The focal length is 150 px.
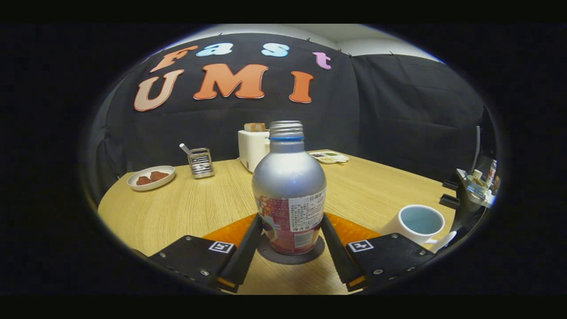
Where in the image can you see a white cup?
(418, 221)

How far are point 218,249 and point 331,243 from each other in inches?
3.23

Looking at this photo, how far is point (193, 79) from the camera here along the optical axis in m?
0.394

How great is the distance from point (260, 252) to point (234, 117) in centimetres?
56.4

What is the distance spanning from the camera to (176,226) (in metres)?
0.157

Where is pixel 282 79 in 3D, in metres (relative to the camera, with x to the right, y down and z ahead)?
(-0.018, -0.446, 0.545)

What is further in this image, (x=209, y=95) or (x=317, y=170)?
(x=209, y=95)

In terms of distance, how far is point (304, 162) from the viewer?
0.104 meters

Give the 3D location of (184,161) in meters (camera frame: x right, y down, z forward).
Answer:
(-0.437, -0.017, 0.515)

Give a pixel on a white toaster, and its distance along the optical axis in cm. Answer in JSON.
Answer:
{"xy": [251, 148], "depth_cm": 39.5}

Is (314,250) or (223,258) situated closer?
(223,258)

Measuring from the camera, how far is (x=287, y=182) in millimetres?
96

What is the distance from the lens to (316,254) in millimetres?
134

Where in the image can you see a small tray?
(328, 156)

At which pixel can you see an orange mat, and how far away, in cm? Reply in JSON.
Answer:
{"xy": [227, 233], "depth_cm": 9.6}

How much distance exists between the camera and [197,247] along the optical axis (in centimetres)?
6.5

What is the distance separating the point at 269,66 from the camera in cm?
49.8

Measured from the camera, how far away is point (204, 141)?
528mm

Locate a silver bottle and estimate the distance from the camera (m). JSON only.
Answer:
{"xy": [289, 177], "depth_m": 0.097}

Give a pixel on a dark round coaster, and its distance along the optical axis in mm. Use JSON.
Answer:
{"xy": [310, 255], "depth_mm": 133}

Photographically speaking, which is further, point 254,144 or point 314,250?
point 254,144

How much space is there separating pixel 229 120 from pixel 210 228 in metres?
0.504

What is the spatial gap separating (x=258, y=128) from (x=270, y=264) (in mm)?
388
